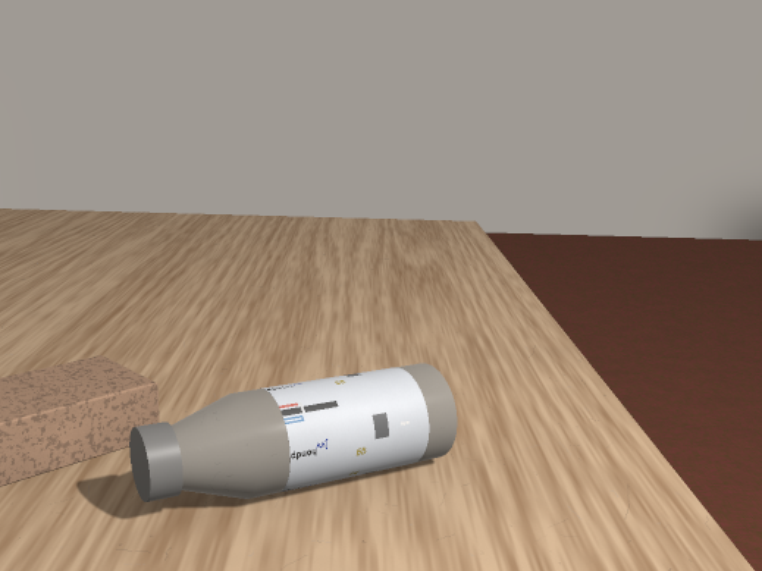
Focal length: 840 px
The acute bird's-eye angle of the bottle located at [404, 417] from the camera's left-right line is 31 deg.
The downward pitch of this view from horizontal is 14 deg.
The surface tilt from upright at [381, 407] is 40 deg.
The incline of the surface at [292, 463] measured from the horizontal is 87 deg.
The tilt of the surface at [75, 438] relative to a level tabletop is 90 deg.
